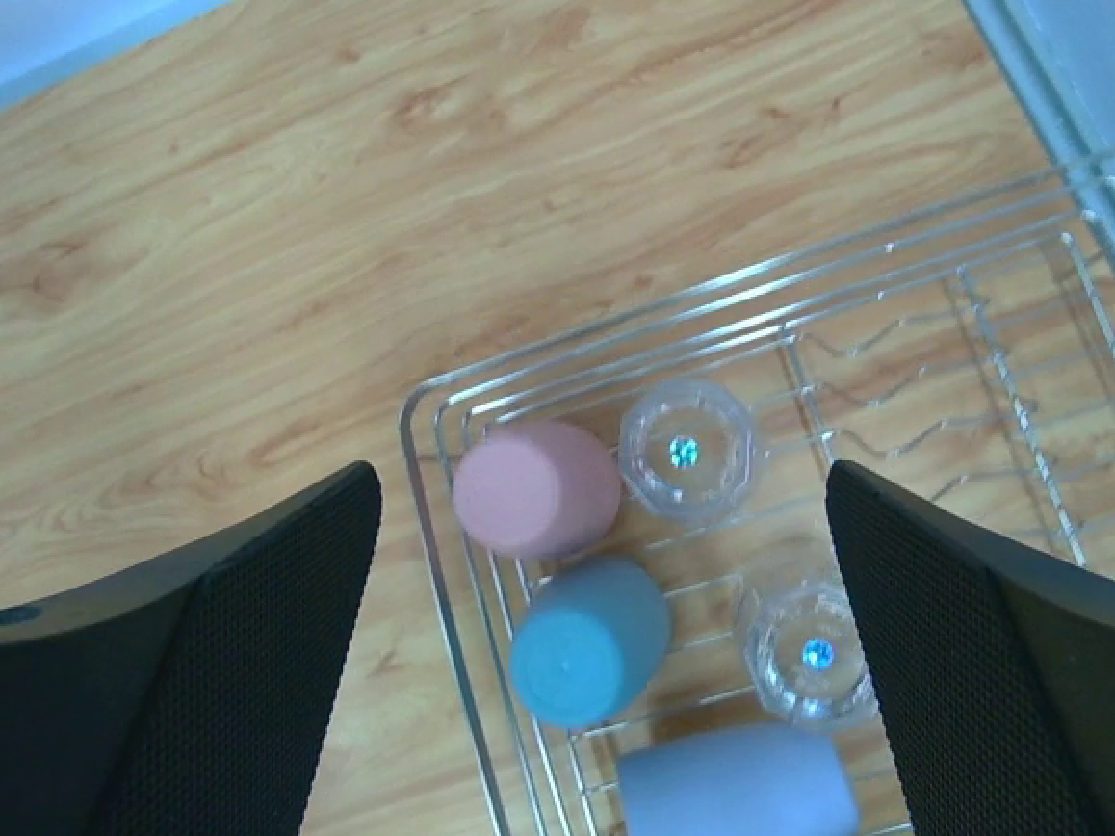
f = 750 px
How far should the jaws open to grab the blue cup at (592, 634)? Tell me briefly.
My estimate is 6.3cm.
Can you see whether the dish rack at (959, 345) or the pink cup at (536, 488) is farther from the camera? Tell me briefly.
The dish rack is the farther one.
dist the blue cup at (592, 634) to the dish rack at (959, 345)? Tell me briefly.
Approximately 28.5cm.
